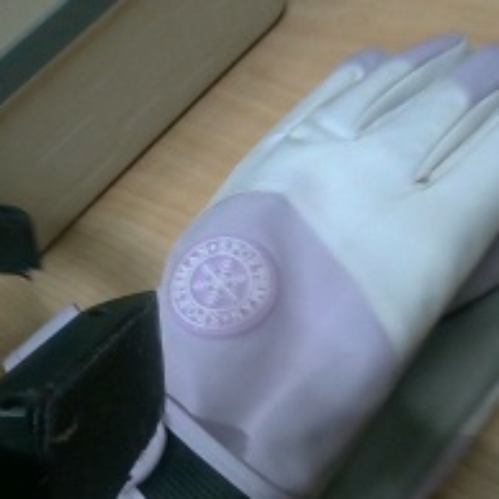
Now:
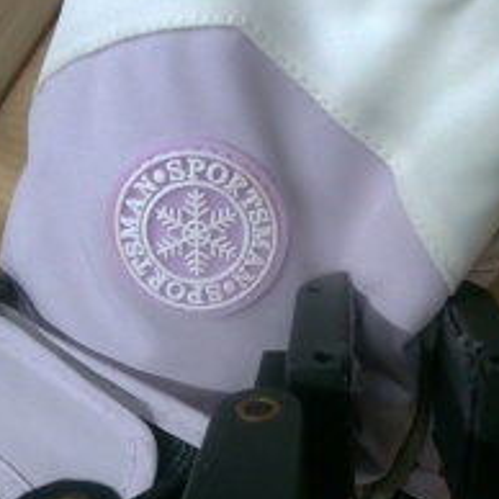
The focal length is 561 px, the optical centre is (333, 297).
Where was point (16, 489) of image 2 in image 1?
out of view
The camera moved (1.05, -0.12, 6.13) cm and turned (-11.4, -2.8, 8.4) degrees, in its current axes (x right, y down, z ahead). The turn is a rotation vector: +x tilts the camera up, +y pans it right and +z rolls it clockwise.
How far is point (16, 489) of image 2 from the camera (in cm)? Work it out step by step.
Match in image 1: out of view, so can't triangulate
Depth ≈ 9.7 cm
